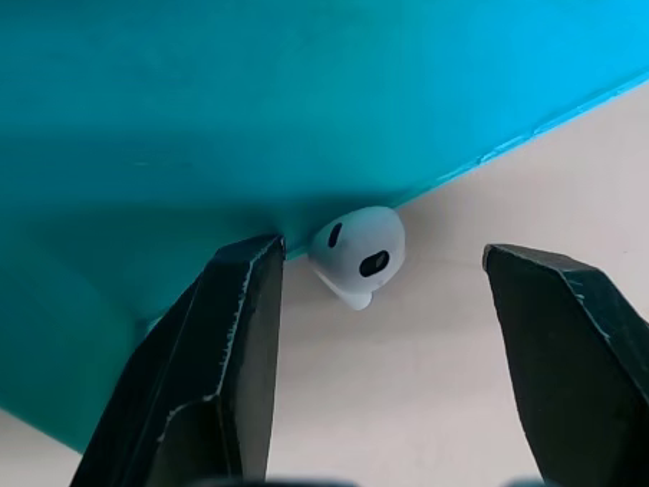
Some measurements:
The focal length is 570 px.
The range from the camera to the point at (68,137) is 83 millimetres.
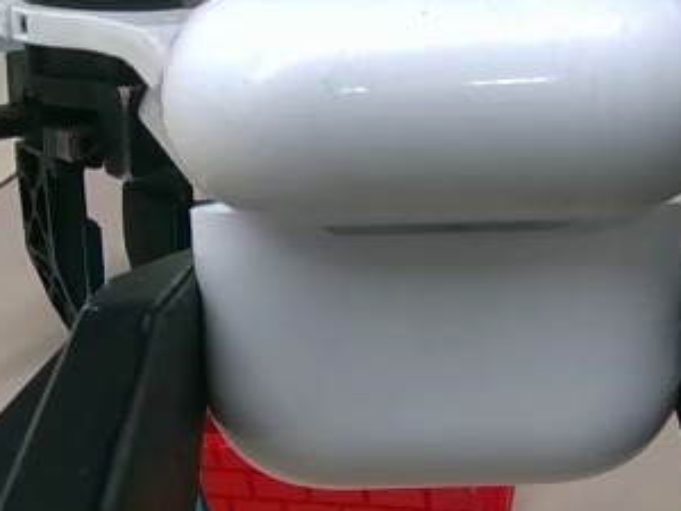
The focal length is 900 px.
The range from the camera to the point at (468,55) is 73 millimetres.
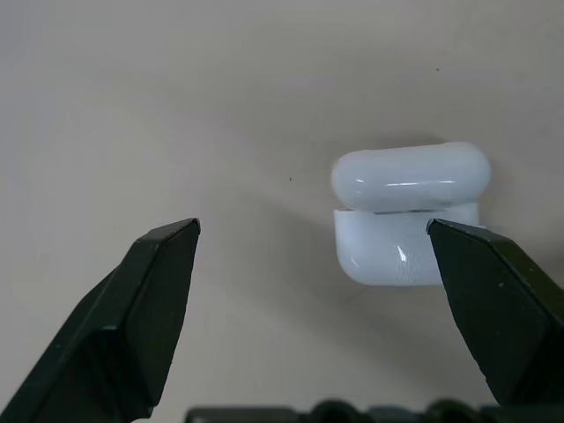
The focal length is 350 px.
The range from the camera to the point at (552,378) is 61 millimetres.
